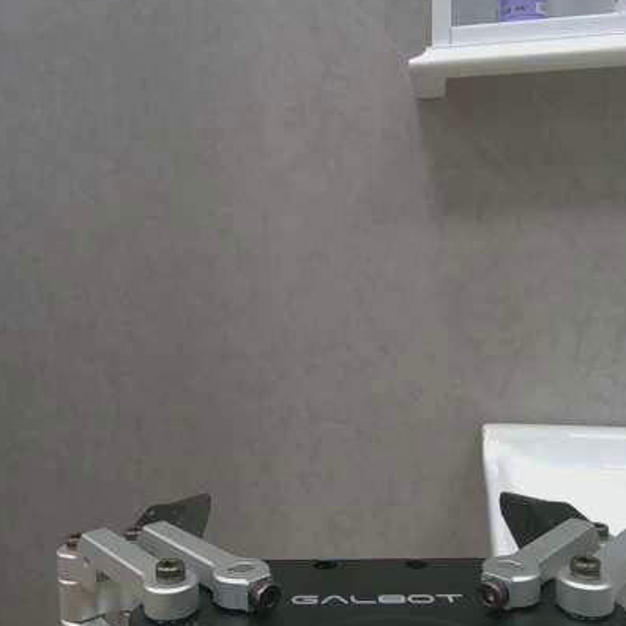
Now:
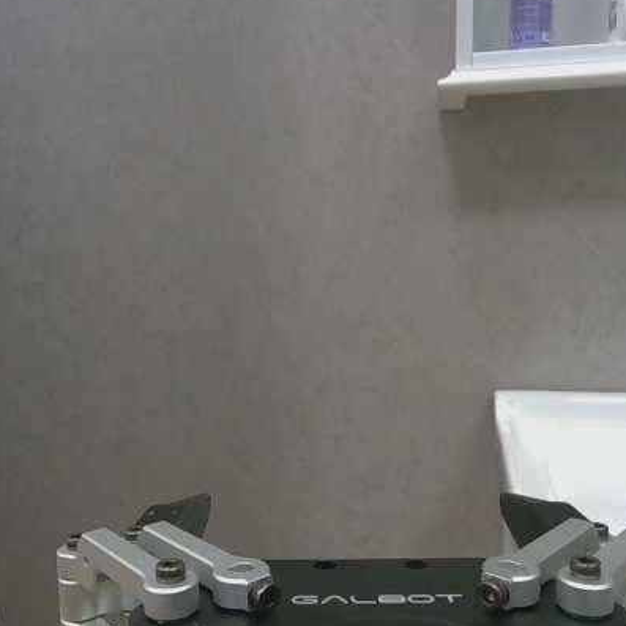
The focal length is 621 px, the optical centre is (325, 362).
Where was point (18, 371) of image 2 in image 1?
out of view
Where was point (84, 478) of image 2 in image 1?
out of view
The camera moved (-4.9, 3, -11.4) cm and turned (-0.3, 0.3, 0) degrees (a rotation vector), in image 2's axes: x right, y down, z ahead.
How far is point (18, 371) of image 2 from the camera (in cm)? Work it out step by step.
Same point in image 1: out of view, so can't triangulate
Depth by eye: about 28.3 cm
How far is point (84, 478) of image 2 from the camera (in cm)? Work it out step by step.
Same point in image 1: out of view, so can't triangulate
Depth by eye: about 29.4 cm
